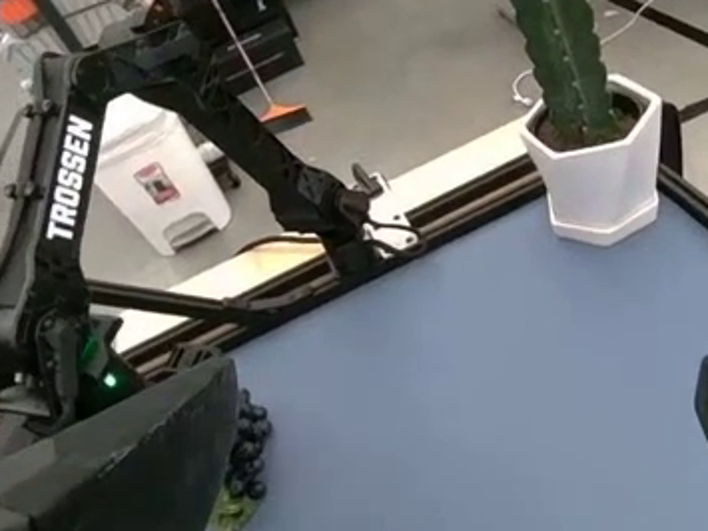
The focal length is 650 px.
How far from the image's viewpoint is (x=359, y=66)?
3421 millimetres

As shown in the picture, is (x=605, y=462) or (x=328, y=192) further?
(x=328, y=192)

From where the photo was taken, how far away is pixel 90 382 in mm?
479

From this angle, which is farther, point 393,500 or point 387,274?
point 387,274

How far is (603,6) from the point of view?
2.920 m

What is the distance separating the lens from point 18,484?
6.5 centimetres

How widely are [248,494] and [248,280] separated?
337mm

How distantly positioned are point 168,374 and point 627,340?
0.542 meters

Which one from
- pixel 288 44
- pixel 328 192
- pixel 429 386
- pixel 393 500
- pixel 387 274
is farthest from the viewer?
pixel 288 44

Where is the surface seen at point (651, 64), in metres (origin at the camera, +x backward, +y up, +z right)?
(-2.446, 0.788, 1.170)

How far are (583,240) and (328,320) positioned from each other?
0.318m

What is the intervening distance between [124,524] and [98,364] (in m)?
0.441

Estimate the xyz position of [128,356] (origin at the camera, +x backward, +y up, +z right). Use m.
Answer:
(-0.861, -0.119, -0.291)

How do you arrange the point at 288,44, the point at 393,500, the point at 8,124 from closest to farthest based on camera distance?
the point at 393,500, the point at 288,44, the point at 8,124

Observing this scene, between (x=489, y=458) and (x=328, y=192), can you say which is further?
(x=328, y=192)

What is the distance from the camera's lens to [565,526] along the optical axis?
0.509 meters

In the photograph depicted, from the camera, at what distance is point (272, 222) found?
2618mm

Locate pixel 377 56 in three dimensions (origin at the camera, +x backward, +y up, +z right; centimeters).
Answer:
(-342.1, 110.3, 13.3)

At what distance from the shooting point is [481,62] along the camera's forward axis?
2.970 m

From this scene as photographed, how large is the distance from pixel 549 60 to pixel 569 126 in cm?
7.8

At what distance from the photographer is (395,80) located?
10.364ft

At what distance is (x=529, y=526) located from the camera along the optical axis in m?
0.521

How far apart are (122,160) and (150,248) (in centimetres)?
49.7
